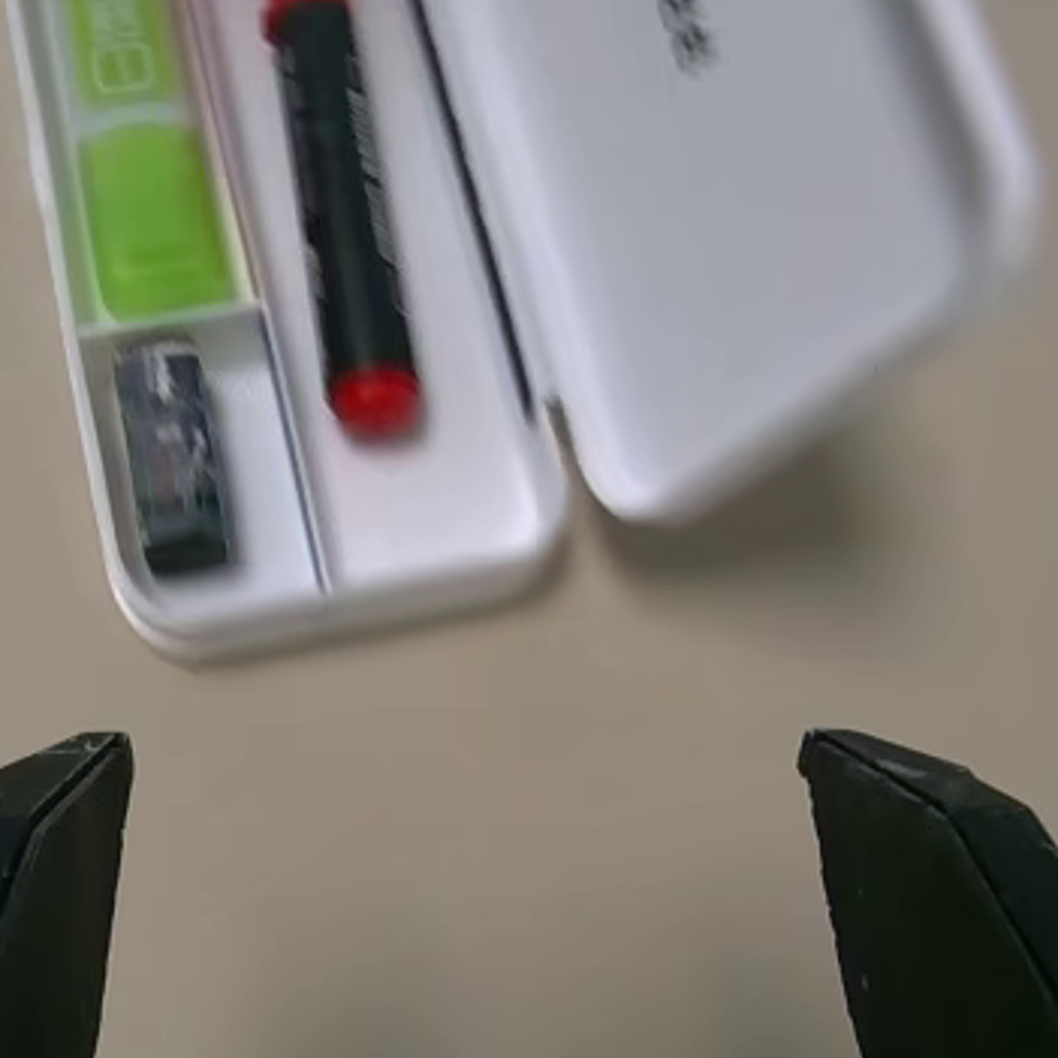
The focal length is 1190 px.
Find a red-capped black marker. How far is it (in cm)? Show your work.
Pixel: (375, 393)
Opposite edges: (302, 216), (383, 202)
Apparent span = √((383 - 302)² + (216 - 202)²) = 82 px
Real span ≈ 1.6 cm
Distance from the camera = focal length × real span / apparent span = 1190 × 1.6 / 82 = 23.2 cm
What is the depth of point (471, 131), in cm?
23.6
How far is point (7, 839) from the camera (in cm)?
9.6
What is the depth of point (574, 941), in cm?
20.6
